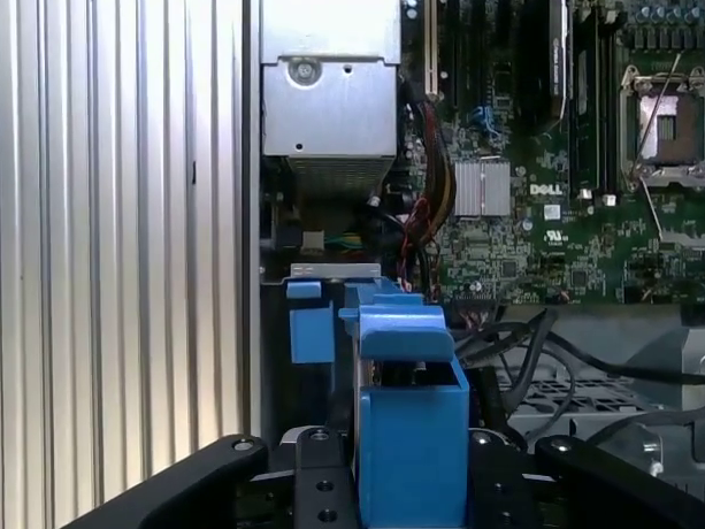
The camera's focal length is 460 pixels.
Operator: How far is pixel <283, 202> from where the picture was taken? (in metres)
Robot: 0.245 metres
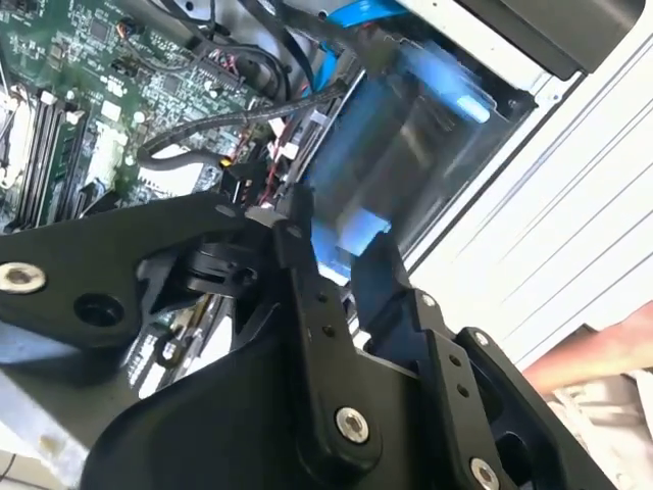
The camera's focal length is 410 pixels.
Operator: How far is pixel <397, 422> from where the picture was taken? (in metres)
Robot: 0.080 metres
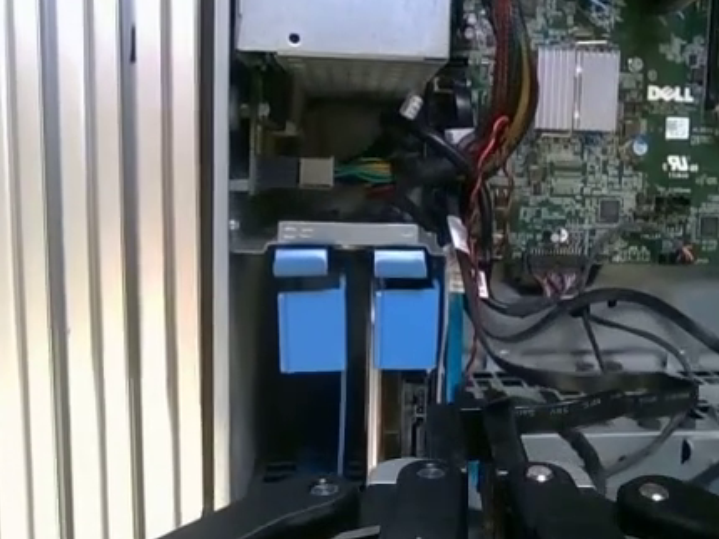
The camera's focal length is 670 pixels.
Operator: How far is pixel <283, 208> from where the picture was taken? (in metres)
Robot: 0.240 metres
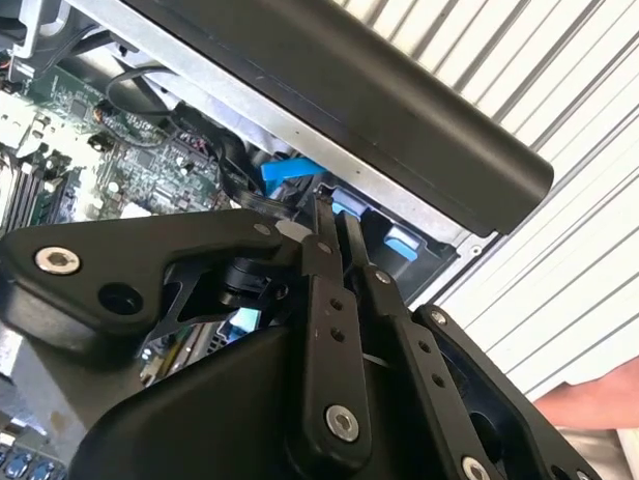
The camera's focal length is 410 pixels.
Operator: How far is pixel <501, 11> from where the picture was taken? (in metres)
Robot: 0.271 metres
